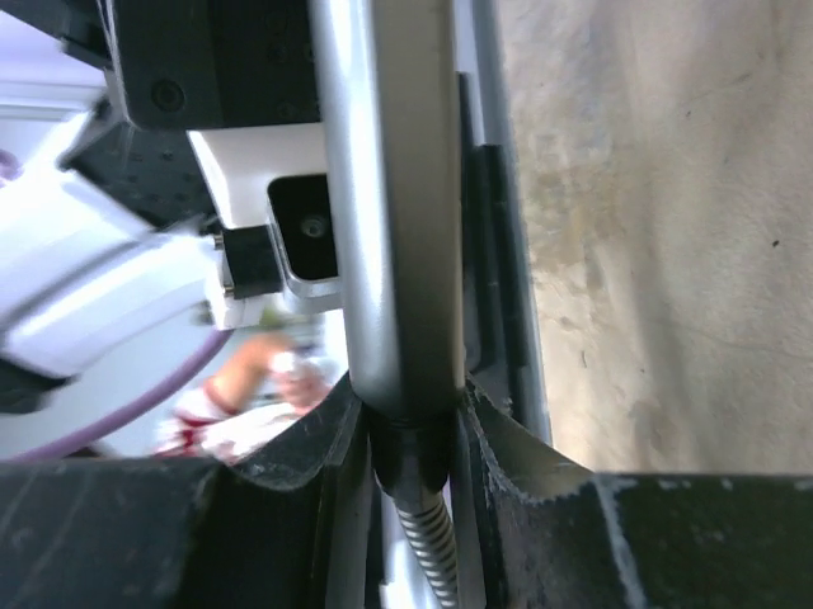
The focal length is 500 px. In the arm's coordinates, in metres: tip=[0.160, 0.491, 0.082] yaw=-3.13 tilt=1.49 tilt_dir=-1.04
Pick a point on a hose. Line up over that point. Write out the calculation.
Hose: at (427, 529)
Where the gripper would land: (621, 373)
Gap right in the picture ≈ 0.017 m (measured parallel to the ground, though from here the point appears left of the landing spot)
Gap up in the picture ≈ -0.041 m
Picture right, in the arm's axes = (cos(yaw), sin(yaw)) = (cos(-3.13), sin(-3.13)) = (-1.000, -0.012)
Picture up, in the arm's axes = (-sin(yaw), cos(yaw)) = (0.012, -1.000)
Move = gap right × picture right + gap up × picture up = 0.017 × (-1.000, -0.012) + (-0.041) × (0.012, -1.000) = (-0.017, 0.041) m
Goal = tip + move = (0.160, 0.491) + (-0.017, 0.041) = (0.143, 0.532) m
Distance to move = √((-0.017)² + 0.041²) = 0.044 m
Lined up before moving (within 0.02 m)? 0.044 ≥ 0.02, so no
